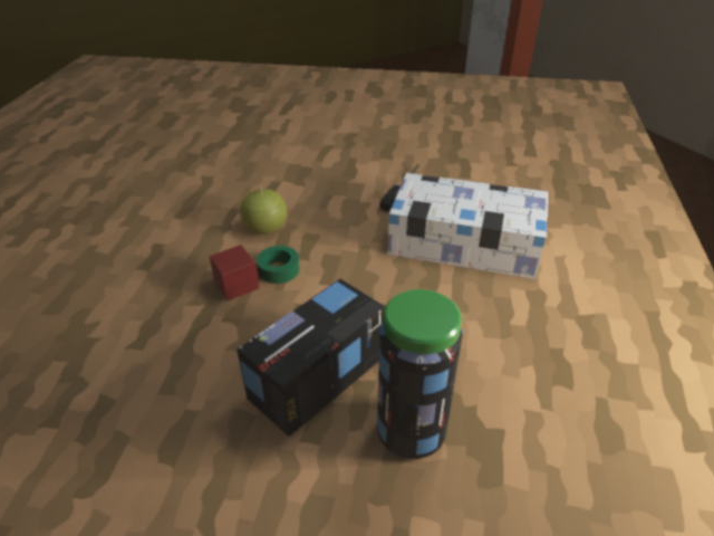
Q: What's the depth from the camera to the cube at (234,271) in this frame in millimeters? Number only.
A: 632
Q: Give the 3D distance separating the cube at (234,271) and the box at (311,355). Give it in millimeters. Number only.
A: 185
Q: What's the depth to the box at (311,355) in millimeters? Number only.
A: 492
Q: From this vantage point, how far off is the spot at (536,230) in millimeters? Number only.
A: 647
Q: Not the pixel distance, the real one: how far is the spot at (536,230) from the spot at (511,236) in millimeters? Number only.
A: 28
